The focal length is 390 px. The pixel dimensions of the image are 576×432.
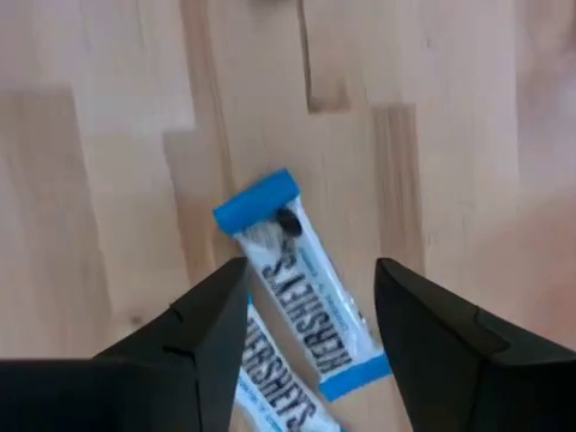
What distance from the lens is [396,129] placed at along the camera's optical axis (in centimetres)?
15.8

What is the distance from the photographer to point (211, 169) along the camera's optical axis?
5.99 inches

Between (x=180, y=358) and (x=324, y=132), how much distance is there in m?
0.12

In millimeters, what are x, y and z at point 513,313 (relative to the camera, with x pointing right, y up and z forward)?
(100, -43, 174)

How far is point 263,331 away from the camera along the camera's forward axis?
0.15 m

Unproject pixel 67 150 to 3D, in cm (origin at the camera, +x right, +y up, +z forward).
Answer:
(-8.3, 2.5, 14.5)

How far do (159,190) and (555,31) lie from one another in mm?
173

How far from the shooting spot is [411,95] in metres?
0.16

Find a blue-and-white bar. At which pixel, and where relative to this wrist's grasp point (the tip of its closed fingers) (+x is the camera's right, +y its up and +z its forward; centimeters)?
(301, 292), offset (-0.4, -1.2, 4.3)

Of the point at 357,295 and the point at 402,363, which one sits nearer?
the point at 402,363

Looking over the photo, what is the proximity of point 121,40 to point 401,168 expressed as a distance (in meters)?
0.12

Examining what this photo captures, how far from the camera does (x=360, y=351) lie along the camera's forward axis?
0.16 m

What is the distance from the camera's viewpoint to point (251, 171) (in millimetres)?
154

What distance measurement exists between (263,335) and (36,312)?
0.295ft

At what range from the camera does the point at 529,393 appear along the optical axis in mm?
52

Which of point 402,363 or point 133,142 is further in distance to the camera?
point 133,142

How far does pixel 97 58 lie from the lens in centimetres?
14.3

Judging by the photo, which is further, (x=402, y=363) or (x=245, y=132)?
(x=245, y=132)
